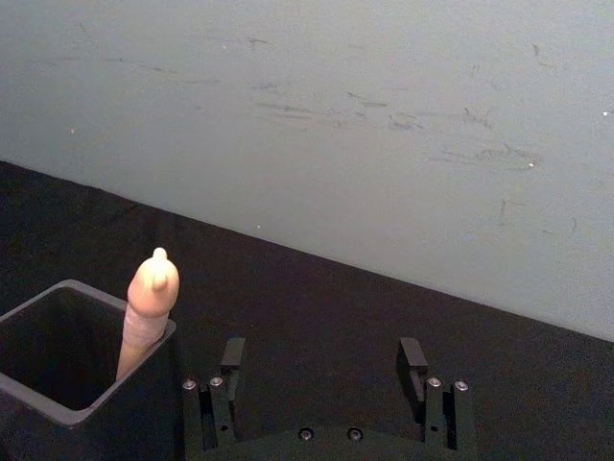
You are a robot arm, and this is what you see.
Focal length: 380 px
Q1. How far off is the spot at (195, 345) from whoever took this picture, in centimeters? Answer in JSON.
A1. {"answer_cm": 31.1}

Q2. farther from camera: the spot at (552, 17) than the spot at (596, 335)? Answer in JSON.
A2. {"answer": false}

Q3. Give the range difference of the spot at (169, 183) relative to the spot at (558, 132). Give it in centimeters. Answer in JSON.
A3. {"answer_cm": 17.4}

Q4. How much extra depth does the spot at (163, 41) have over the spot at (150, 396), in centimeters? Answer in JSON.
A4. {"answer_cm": 25.5}

